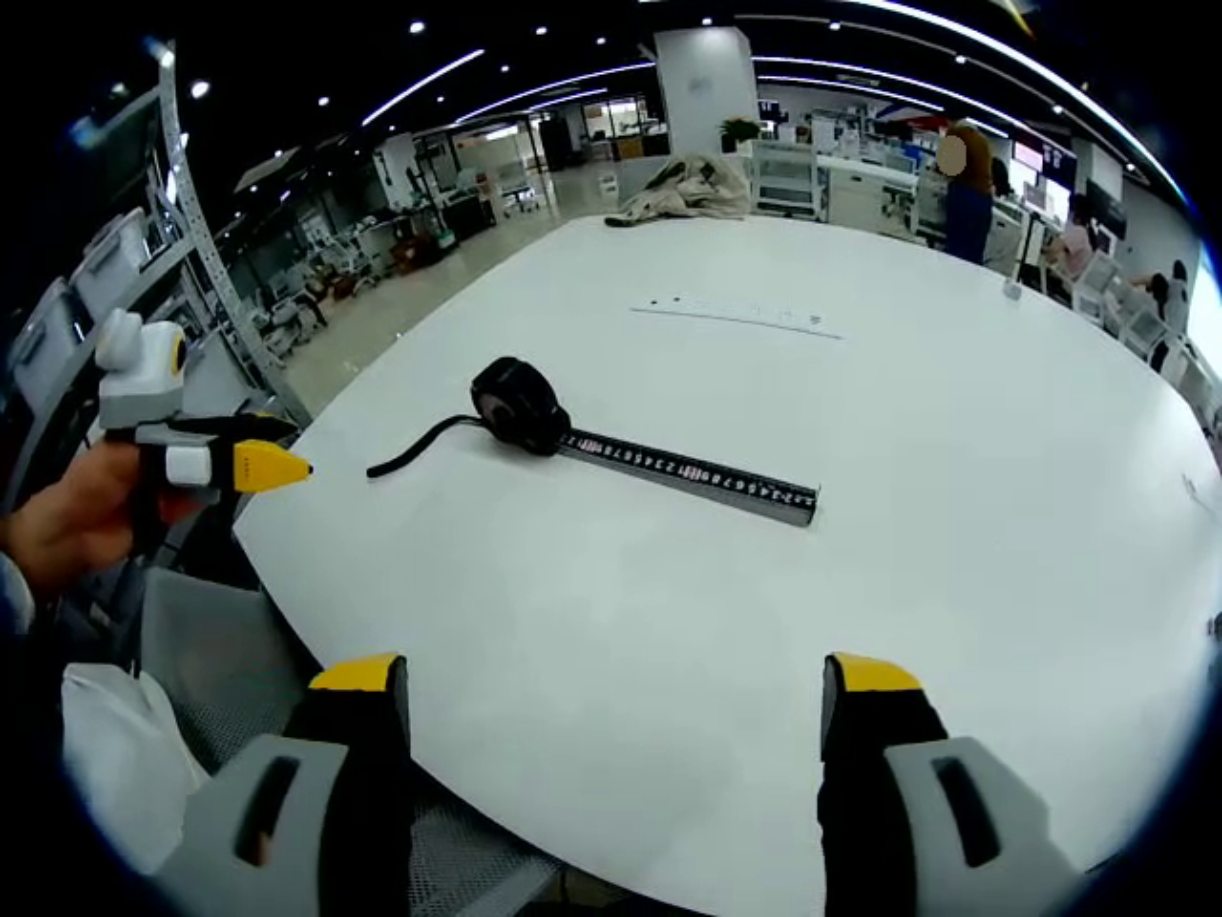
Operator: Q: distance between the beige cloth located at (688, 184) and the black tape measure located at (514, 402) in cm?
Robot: Roughly 99.2 centimeters
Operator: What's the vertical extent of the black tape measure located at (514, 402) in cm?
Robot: Roughly 8.3 centimeters
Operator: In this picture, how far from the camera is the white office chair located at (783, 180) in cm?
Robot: Roughly 221.5 centimeters
